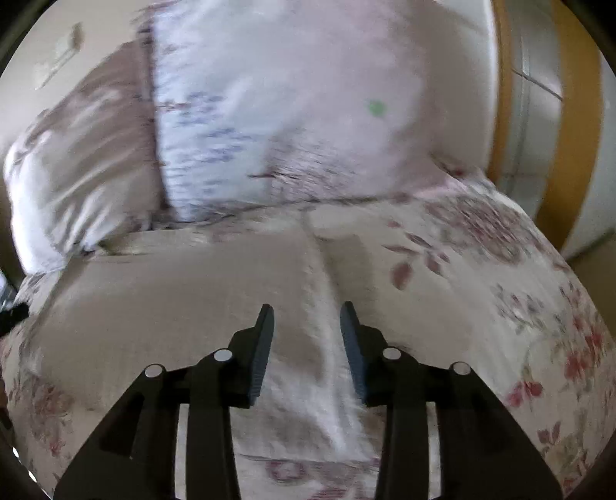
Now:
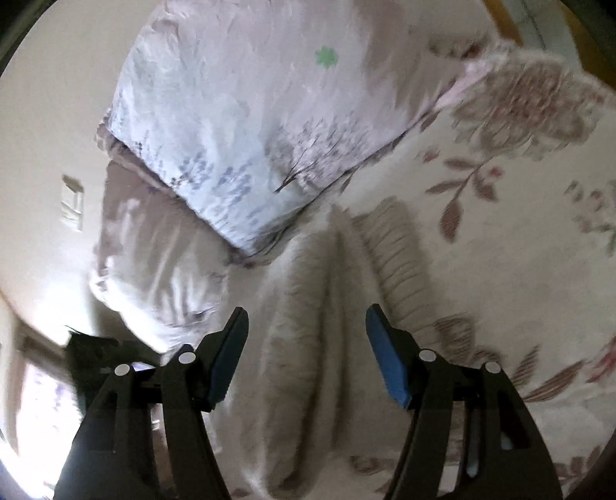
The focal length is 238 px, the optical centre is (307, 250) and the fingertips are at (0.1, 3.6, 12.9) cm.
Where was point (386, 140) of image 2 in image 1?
[364, 195]
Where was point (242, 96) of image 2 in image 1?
[296, 84]
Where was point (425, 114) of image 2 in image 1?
[402, 195]
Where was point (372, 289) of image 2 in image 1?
[333, 296]
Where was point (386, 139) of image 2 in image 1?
[365, 194]
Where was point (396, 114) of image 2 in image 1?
[386, 180]
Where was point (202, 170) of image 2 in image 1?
[203, 113]
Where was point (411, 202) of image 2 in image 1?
[370, 248]
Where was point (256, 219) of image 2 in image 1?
[213, 189]
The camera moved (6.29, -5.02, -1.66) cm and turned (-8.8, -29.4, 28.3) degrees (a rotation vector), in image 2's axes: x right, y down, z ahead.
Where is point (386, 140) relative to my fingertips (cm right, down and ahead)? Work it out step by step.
Same point in image 1: (364, 195)
Lens distortion: too large to triangulate
Estimated depth ≈ 24.2 cm
Right of the camera ≈ 9.1 cm
Down from the camera ≈ -12.6 cm
From the fingertips = (right, down, depth) − fingertips = (9.1, -12.6, 24.2) − (0.1, 3.6, 12.9) = (9.0, -16.2, 11.3) cm
Between the fingers? no
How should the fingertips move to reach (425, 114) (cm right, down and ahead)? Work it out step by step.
Same point in image 1: (402, 195)
Lens distortion: too large to triangulate
Estimated depth ≈ 21.8 cm
Right of the camera ≈ 13.7 cm
Down from the camera ≈ -15.8 cm
From the fingertips = (right, down, depth) − fingertips = (13.7, -15.8, 21.8) − (0.1, 3.6, 12.9) = (13.6, -19.4, 8.9) cm
Between the fingers? no
